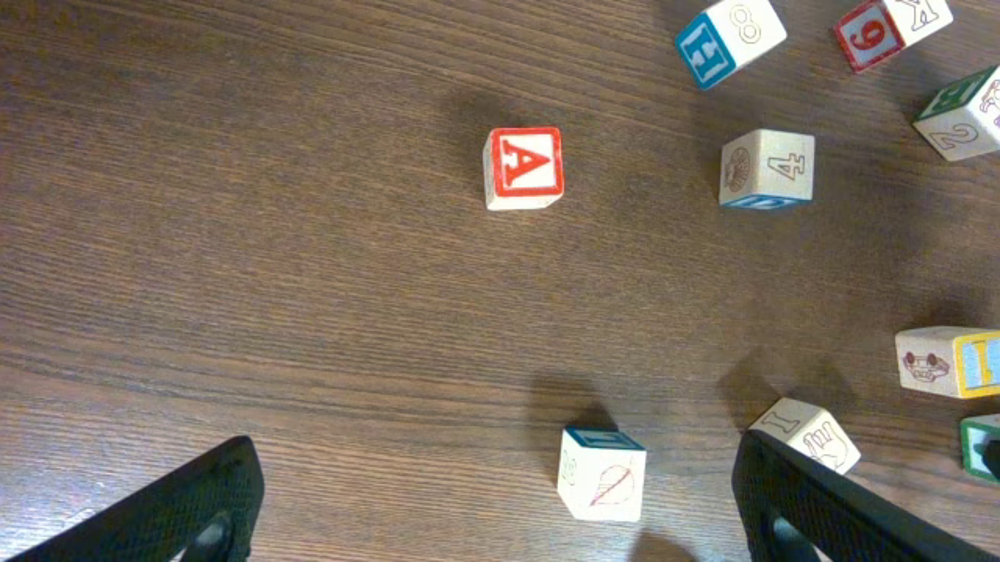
### To help a person at the camera spot the top block at pixel (735,32), should I tell them it's left or right of the faint drawing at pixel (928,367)?
[A] left [B] right
[A] left

### A person facing the same way as the camera: which side of the top block at pixel (735,32) is the faint drawing on for them, left or right?
[A] right [B] left
[A] right

### If the photo were rotated 90 degrees clockwise, which would be further left: the top block at pixel (735,32) or the faint drawing?
[A] the top block [B] the faint drawing
[B] the faint drawing

